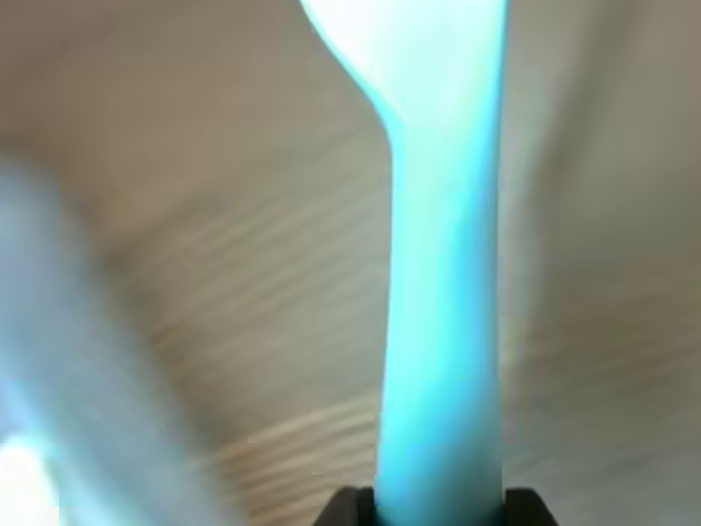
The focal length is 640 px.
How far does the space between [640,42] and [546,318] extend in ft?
0.379

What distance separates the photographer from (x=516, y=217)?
25.9 centimetres

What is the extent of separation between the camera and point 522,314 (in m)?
0.262

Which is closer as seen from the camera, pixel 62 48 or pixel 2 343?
pixel 62 48

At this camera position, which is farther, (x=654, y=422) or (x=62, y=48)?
(x=62, y=48)

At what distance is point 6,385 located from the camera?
329 mm

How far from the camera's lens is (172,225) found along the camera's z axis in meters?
0.300

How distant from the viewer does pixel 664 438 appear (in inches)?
9.85

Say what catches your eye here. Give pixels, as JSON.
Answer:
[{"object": "pale blue plastic utensil", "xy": [436, 235]}]

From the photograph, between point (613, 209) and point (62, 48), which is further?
point (62, 48)

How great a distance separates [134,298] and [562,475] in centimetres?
20.9

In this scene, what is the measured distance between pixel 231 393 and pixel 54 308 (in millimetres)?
95

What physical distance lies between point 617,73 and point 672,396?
0.133 meters

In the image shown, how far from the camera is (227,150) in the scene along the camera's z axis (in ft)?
0.952

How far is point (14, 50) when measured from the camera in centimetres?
31.3

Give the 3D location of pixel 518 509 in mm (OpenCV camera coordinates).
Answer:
(22, 32, 80)

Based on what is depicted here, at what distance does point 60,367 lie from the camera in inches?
12.64

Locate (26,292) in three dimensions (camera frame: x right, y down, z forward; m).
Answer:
(-0.151, 0.015, 0.322)
